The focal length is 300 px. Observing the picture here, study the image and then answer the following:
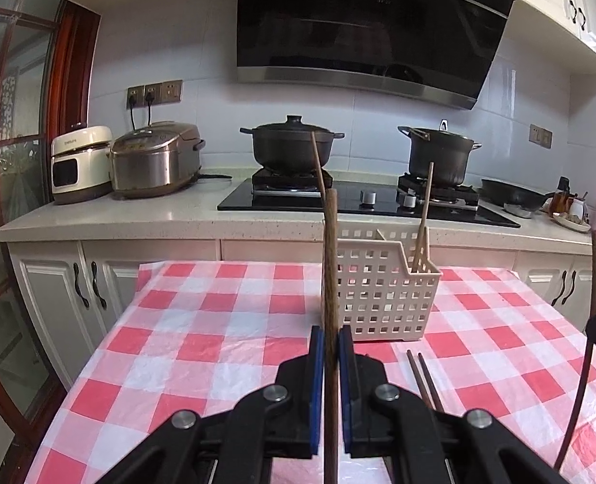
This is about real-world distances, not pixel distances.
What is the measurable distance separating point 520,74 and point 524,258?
1013 mm

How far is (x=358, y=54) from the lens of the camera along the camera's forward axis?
844 millimetres

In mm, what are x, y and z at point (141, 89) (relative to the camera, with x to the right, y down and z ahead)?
(-655, -628, 980)

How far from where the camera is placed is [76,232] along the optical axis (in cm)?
57.0

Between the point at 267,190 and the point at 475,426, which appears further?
the point at 267,190

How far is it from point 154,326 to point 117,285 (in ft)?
1.13

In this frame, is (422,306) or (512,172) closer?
(422,306)

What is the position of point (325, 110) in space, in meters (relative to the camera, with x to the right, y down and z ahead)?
(0.094, -0.498, 1.049)

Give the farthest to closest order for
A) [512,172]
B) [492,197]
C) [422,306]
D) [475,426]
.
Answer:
[512,172] > [492,197] > [422,306] > [475,426]

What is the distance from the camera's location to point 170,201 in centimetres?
72.5

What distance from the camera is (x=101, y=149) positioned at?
2.599 ft

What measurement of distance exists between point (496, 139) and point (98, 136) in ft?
5.17

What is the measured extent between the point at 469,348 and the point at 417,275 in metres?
0.15

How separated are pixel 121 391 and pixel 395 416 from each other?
0.34m

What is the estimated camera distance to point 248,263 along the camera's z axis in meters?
0.61

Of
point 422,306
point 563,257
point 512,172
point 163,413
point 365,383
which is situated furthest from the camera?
point 512,172

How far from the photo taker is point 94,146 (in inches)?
30.27

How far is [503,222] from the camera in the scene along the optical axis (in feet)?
2.20

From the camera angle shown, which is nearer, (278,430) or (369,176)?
(278,430)

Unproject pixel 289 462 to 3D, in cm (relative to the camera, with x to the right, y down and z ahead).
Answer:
(-1.4, 19.2, 20.9)

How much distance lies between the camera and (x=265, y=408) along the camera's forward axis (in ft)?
0.22

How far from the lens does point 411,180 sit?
2.812 feet

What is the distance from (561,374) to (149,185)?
99.6 cm
